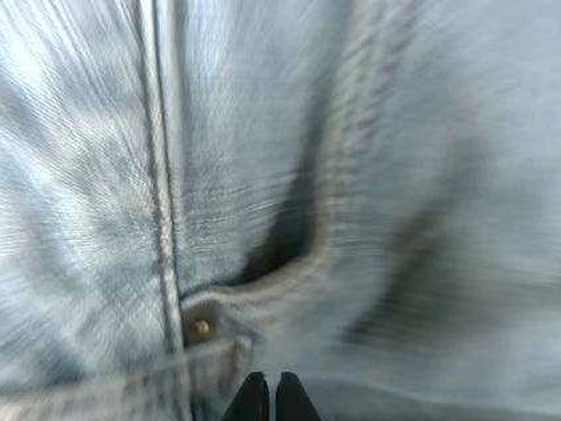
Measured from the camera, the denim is 13.8 cm away.
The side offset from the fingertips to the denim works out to 3.6 cm right.
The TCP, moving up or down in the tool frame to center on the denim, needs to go 3.0 cm up.
